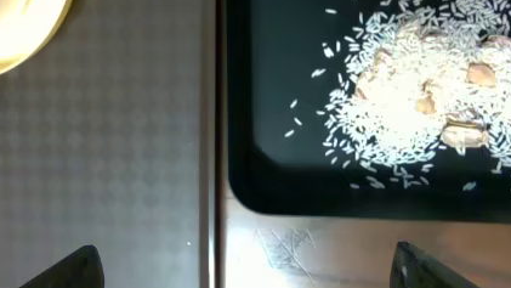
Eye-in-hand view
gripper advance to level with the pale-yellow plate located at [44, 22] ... 0.228 m
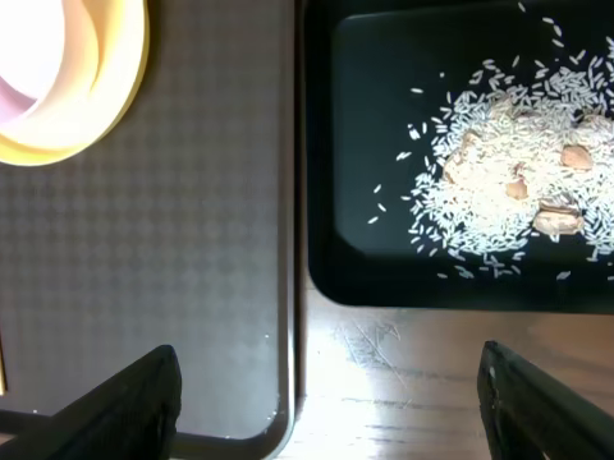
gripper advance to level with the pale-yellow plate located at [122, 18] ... 0.239 m
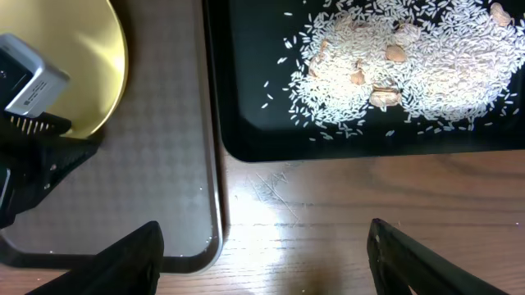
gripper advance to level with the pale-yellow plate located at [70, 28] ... 0.218 m
